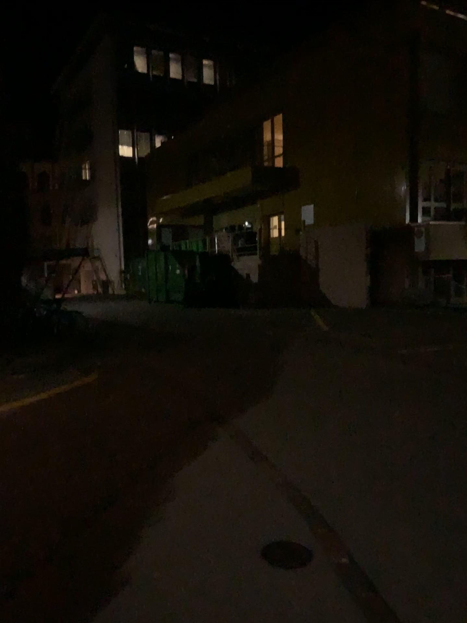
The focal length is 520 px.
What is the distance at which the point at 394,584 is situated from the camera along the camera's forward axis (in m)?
2.45

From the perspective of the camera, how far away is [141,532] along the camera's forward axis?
2.90 metres

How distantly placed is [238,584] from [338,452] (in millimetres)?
1906

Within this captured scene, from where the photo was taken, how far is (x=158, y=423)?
496cm

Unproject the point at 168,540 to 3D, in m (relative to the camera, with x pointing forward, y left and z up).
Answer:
(2.82, 0.35, -1.28)

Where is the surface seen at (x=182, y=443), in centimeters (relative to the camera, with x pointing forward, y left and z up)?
(441, 42, -117)

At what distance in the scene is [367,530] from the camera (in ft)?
9.65

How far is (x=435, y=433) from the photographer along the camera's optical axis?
4.59m

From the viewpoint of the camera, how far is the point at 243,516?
3.12 meters

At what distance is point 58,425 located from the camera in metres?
4.91

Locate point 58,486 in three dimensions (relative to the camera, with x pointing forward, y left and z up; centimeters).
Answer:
(350, 117, -123)

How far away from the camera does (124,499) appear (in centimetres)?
333

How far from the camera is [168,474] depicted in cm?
373

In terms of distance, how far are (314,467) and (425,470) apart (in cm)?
82
